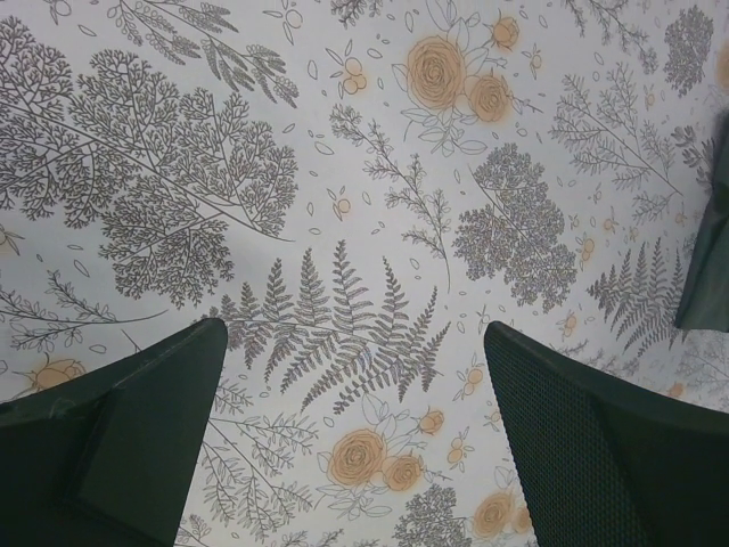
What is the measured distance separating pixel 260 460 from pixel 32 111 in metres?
0.20

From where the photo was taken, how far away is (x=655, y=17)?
12.40 inches

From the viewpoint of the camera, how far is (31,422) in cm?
6.6

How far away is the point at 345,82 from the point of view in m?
0.23

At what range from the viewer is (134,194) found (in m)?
0.20

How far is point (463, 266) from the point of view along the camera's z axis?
11.34 inches

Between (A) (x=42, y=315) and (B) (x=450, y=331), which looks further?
(B) (x=450, y=331)

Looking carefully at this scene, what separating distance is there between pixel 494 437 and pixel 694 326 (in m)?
0.24

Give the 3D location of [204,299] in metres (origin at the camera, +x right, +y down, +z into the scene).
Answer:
(-0.076, 0.011, 0.224)

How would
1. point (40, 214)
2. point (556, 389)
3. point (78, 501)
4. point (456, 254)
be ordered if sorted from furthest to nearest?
point (456, 254), point (40, 214), point (556, 389), point (78, 501)

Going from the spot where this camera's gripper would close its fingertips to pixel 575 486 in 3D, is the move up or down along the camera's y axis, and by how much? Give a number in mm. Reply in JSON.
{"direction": "down", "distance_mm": 23}

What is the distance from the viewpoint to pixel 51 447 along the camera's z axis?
0.219ft

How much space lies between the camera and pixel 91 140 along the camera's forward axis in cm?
19.1

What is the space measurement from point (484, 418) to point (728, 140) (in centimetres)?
31.9

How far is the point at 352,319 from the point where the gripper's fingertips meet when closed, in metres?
0.11

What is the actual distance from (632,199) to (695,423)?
333 mm

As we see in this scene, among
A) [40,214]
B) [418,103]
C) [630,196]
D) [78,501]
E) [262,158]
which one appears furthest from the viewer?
[630,196]

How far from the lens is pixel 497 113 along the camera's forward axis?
0.28 meters

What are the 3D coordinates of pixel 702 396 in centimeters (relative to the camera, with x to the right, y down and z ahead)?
(35.4, 12.1, 45.0)

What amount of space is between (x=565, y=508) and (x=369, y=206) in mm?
186

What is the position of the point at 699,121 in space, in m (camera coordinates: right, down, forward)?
(0.280, -0.127, 0.359)

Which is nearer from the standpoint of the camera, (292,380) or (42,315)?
(42,315)

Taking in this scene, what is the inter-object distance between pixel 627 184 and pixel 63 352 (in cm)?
38.2

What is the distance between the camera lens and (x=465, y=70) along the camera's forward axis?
10.22 inches

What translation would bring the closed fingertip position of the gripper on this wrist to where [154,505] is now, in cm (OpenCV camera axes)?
(-4.4, 3.4, -4.9)

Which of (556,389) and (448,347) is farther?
(448,347)

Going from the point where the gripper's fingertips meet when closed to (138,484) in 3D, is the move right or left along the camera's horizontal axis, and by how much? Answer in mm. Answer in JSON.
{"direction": "left", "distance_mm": 44}
